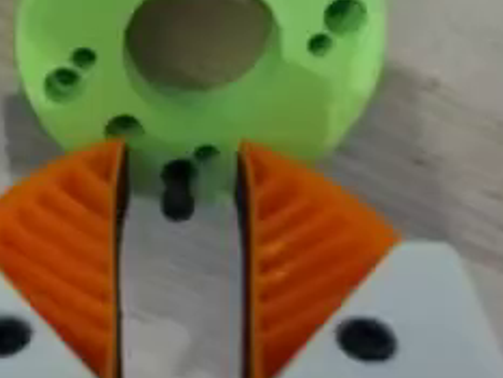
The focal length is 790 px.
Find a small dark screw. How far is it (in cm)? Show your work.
Position in the image: (178, 186)
Edge pixels: (178, 160), (178, 221)
Size in pixels = 221 − 160 = 61 px
Actual size ≈ 1.6 cm
Distance = focal length × actual size / size in pixels = 790 × 1.6 / 61 = 20.7 cm
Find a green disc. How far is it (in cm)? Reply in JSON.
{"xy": [201, 33], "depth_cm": 20.7}
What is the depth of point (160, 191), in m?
0.214
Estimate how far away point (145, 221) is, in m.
0.232
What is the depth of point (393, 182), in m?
0.227
